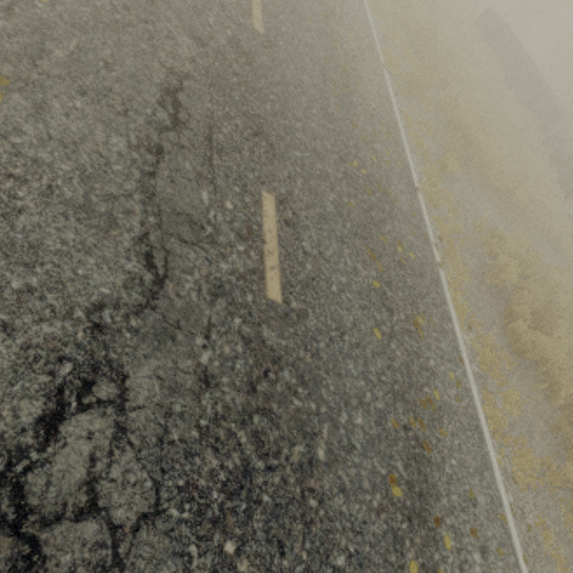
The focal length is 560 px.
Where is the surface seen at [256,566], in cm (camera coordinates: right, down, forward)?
(-19, 195, 380)

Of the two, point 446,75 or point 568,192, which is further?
point 568,192

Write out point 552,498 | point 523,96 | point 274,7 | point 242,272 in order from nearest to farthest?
point 242,272 < point 552,498 < point 274,7 < point 523,96

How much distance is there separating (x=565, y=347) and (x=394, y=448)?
6603 mm

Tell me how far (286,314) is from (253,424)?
1.33 m

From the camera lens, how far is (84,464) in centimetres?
352

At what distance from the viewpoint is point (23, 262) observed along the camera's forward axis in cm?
408

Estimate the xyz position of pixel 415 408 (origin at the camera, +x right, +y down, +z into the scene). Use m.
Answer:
(1.49, 1.40, 6.12)

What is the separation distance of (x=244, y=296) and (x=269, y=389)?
0.93 meters

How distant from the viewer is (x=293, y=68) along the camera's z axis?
8749mm

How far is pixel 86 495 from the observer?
135 inches

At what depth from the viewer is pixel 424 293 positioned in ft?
25.8

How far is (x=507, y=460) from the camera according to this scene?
7.32 meters

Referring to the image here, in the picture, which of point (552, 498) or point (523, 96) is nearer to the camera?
point (552, 498)

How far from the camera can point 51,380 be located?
3.71m

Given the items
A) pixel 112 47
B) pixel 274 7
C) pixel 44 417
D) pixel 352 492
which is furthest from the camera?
pixel 274 7

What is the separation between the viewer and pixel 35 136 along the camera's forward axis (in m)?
4.78

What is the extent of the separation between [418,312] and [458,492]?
2.50 m

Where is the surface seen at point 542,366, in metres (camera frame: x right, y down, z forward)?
(4.85, 1.52, 9.86)

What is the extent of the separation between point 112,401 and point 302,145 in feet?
15.7

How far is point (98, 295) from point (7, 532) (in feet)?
5.61

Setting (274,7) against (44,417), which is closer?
(44,417)

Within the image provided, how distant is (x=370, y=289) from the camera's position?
22.4 ft
